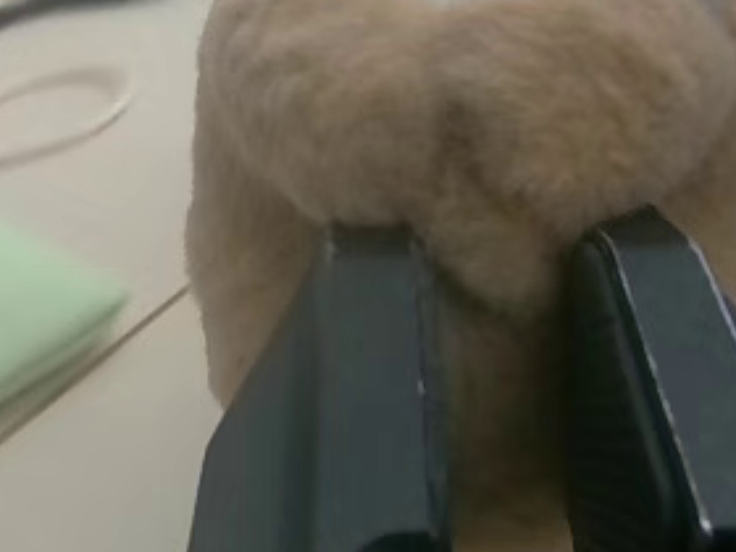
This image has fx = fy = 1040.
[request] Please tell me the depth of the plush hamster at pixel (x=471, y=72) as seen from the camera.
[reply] 3 inches.
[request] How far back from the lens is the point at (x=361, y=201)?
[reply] I'd estimate 3 inches.
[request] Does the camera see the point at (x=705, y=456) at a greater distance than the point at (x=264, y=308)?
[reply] No
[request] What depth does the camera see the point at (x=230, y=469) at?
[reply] 3 inches, roughly.
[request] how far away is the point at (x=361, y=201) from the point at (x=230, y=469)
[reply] Just about 1 inch.
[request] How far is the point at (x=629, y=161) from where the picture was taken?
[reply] Close to 3 inches.
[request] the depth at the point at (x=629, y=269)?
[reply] That's 3 inches.
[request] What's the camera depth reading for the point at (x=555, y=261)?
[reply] Roughly 3 inches from the viewpoint.
